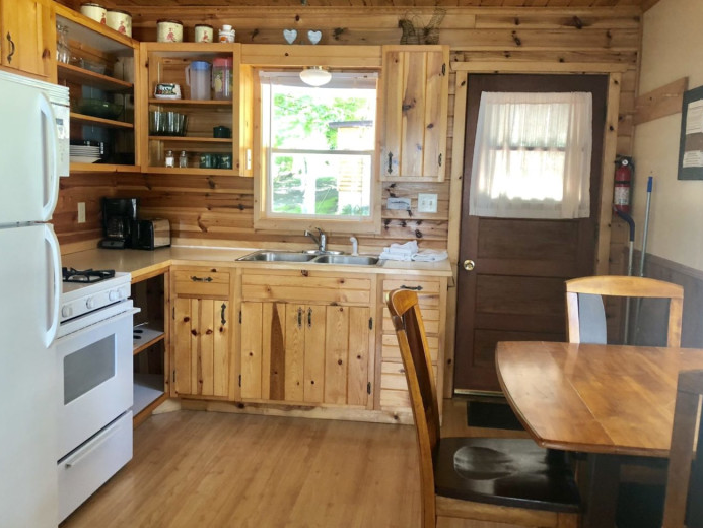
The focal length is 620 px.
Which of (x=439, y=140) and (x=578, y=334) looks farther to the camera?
(x=439, y=140)

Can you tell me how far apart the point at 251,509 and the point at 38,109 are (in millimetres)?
1746

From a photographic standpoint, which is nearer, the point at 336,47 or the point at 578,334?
the point at 578,334

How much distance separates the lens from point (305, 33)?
387cm

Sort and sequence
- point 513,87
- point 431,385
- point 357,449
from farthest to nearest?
1. point 513,87
2. point 357,449
3. point 431,385

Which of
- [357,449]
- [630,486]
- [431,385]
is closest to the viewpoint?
[630,486]

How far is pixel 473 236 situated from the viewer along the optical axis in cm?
390

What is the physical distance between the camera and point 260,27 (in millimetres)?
3893

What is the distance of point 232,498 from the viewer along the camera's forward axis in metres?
2.70

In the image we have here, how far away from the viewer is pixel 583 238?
382 cm

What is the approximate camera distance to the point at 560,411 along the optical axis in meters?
1.55

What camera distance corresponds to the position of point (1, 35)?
2.52 meters

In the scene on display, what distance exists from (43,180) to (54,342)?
573mm

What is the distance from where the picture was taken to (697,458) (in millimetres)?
1158

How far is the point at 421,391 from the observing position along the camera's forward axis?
187 centimetres

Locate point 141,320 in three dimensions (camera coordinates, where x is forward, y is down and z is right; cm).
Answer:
(395, 36, -133)

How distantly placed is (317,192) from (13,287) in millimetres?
2290

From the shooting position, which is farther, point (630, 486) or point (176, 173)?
point (176, 173)

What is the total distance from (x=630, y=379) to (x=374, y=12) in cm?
281

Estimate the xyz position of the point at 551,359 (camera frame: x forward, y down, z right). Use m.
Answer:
(2.03, 0.32, 0.66)

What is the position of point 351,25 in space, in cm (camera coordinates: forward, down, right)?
(382, -147, 0)

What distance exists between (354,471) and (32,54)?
7.83ft

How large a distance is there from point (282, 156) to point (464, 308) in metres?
1.53
